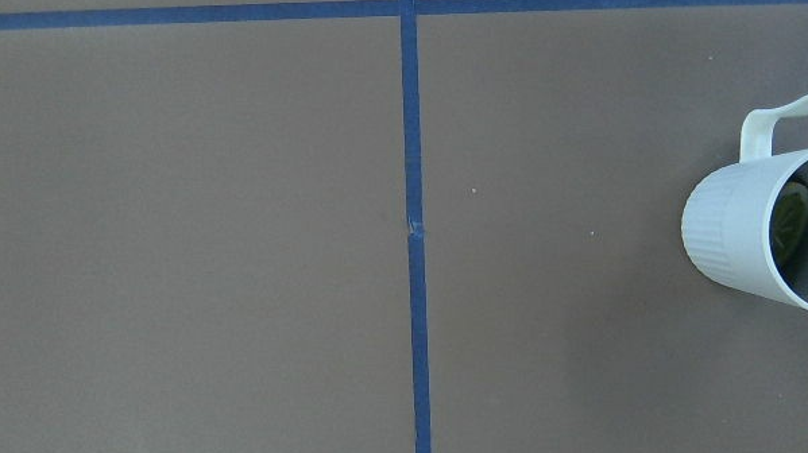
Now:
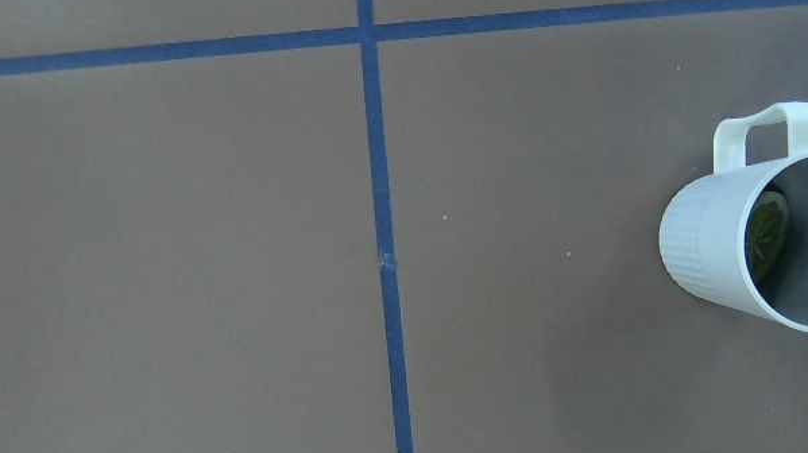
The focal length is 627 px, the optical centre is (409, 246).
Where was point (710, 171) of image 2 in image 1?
[736, 160]
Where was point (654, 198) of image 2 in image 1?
[679, 184]
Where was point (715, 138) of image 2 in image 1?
[743, 127]
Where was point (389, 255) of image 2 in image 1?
[417, 224]
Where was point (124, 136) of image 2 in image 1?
[169, 94]
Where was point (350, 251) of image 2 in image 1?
[379, 218]
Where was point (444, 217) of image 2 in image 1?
[473, 190]
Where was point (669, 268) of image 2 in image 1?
[691, 253]
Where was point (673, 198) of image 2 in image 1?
[698, 185]
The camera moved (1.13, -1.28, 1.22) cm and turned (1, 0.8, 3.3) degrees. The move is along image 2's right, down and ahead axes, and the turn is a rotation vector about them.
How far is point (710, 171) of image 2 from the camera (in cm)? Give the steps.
Same point in image 1: (736, 160)
Lens distortion: small
Without the rotation = (736, 160) rotated by (-1, -0.8, -3.3) degrees = (719, 153)
Disparity in y = 153 − 171 = -18 px
Pixels from centre = 153 − 246 = -93 px
Depth = (focal length × move down − pixels from centre × move ahead) / disparity = (627 × (-1.28) − (-93) × 1.22) / (-18) = (-802.56 − (-113.46)) / (-18) = -689.1 / (-18) = 38.3 cm
